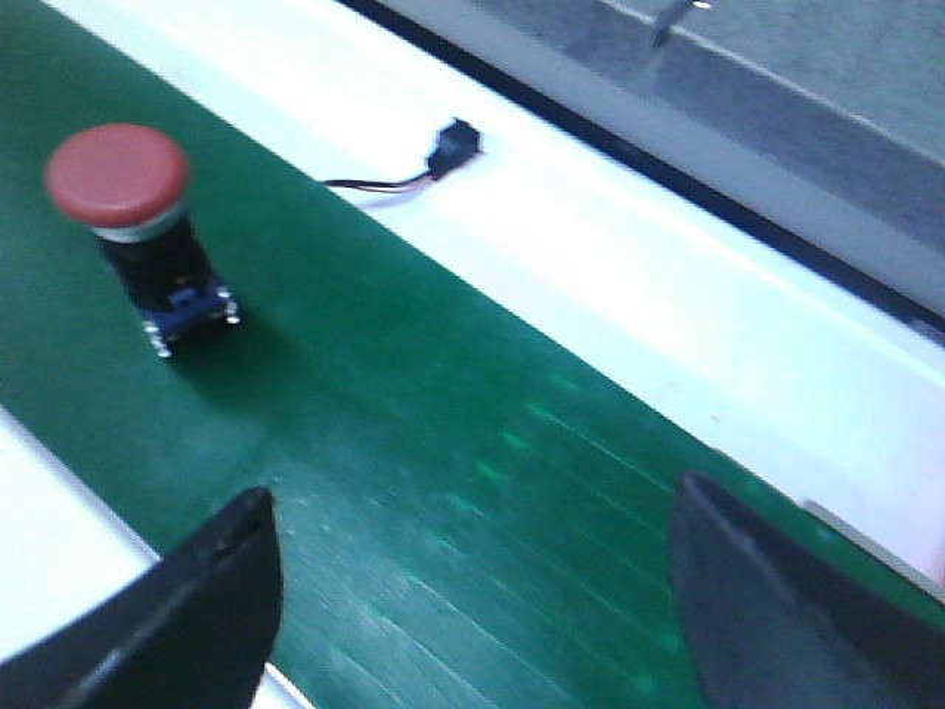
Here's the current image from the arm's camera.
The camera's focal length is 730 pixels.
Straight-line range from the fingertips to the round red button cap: 14.5 cm.
